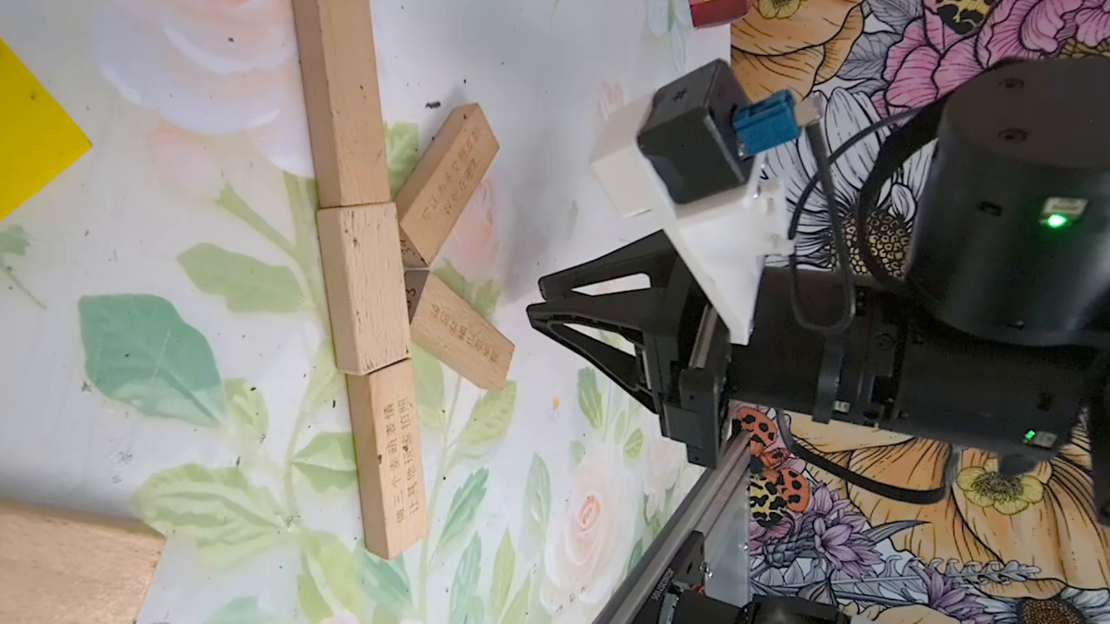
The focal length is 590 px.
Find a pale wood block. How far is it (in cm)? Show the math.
Pixel: (385, 391)
Endpoints: (379, 370), (400, 553)
Apparent size = √((400 − 379)² + (553 − 370)²) = 184 px
Real size ≈ 7.4 cm
Distance from the camera = focal length × real size / apparent size = 590 × 7.4 / 184 = 23.7 cm
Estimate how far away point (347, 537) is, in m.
0.24
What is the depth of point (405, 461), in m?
0.24
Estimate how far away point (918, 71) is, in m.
0.59
